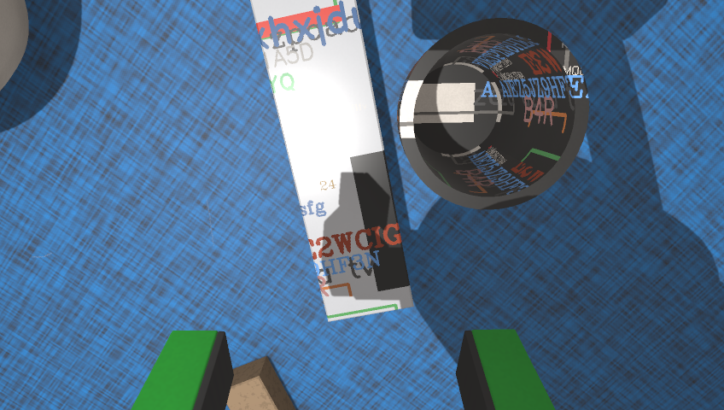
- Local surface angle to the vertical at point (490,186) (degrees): 2
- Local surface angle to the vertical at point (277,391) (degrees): 0
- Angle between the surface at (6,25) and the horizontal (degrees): 69
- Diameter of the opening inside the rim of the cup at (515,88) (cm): 5.4
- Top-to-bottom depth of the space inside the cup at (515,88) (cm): 7.1
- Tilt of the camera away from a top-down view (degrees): 14
